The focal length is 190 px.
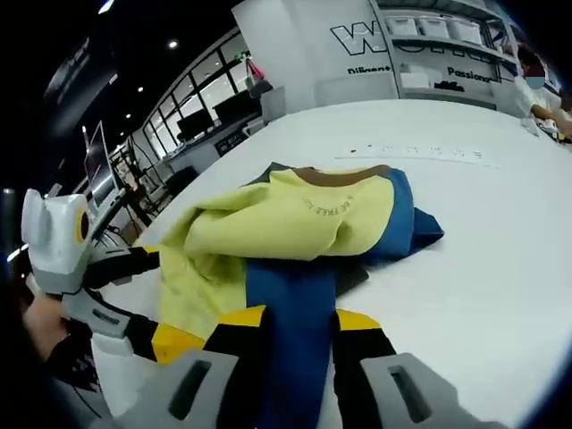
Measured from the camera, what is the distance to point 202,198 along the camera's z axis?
14.36 inches

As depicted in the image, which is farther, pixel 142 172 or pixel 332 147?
pixel 142 172

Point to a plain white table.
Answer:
(465, 233)

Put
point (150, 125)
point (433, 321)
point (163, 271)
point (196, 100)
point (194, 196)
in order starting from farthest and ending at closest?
1. point (150, 125)
2. point (196, 100)
3. point (194, 196)
4. point (163, 271)
5. point (433, 321)

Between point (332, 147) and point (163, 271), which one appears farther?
point (332, 147)

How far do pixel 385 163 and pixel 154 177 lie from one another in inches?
199.11

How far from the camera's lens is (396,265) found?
0.13 meters

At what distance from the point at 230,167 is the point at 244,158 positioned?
0.152 feet

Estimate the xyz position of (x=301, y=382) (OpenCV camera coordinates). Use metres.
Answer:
(0.003, 0.091, 0.080)

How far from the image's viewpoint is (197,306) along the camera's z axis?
141mm

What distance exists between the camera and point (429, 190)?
172 millimetres

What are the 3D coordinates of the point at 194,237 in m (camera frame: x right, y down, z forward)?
(-0.087, 0.011, 0.144)

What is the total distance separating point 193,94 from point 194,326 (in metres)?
4.76

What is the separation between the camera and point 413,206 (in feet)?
0.44

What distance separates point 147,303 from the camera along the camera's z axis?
183mm

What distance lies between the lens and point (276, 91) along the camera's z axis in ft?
5.49

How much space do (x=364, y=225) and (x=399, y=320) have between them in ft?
0.23

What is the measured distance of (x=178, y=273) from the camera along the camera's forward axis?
16.8 cm
